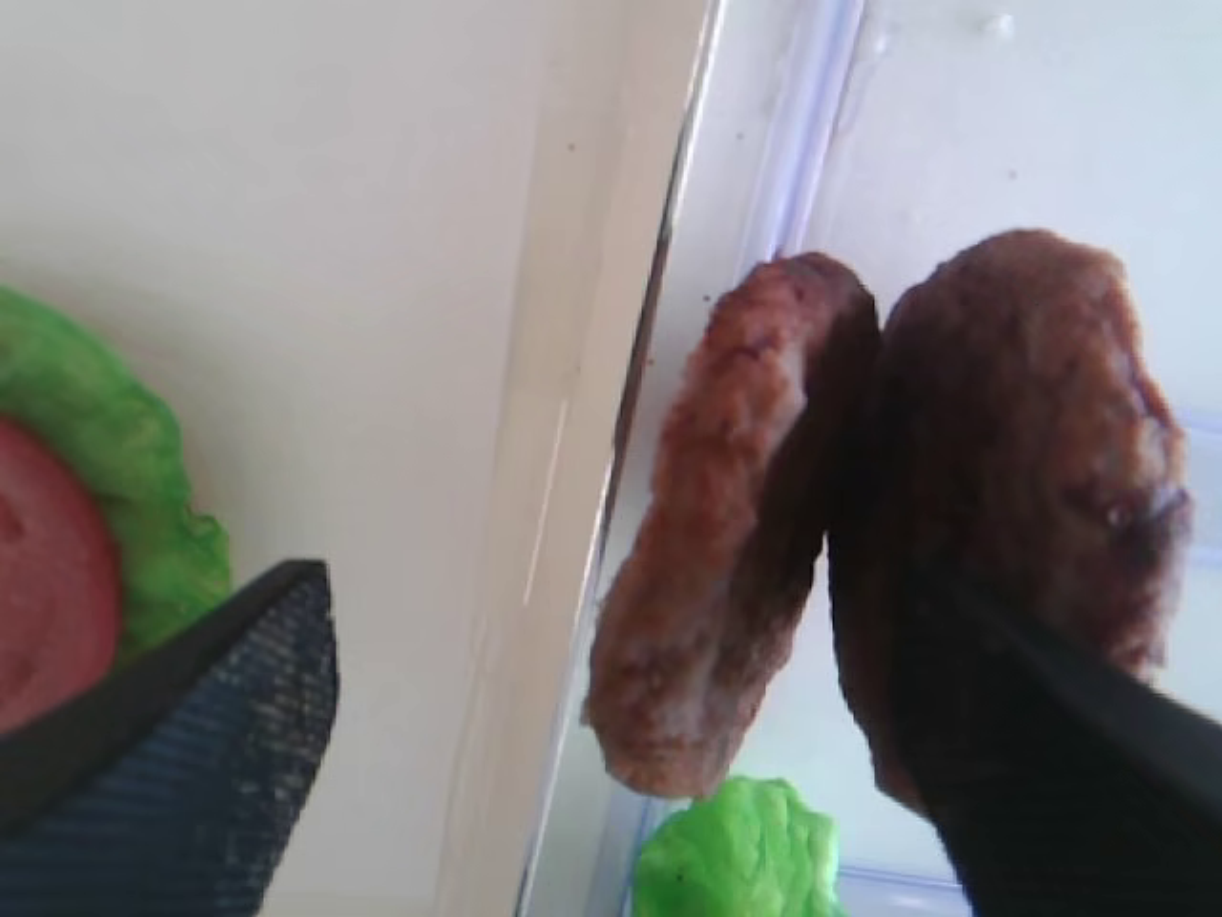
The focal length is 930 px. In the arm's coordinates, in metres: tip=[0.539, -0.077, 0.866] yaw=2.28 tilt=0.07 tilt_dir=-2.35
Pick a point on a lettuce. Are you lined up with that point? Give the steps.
Lettuce: at (749, 851)
Where the gripper would land: (612, 619)
Offset right in the picture ≈ 0.031 m
Offset up in the picture ≈ -0.088 m
Picture right, in the arm's axes = (cos(yaw), sin(yaw)) = (cos(2.28), sin(2.28)) = (-0.651, 0.759)
Picture up, in the arm's axes = (-sin(yaw), cos(yaw)) = (-0.759, -0.651)
Move = offset right * picture right + offset up * picture up = 0.031 * (-0.651, 0.759) + (-0.088) * (-0.759, -0.651) = (0.047, 0.081) m
New position = tip + move = (0.539, -0.077) + (0.047, 0.081) = (0.586, 0.004) m
Distance to move = sqrt(0.047^2 + 0.081^2) = 0.094 m
Lined up (within 0.02 m)? 0.094 >= 0.02, so no
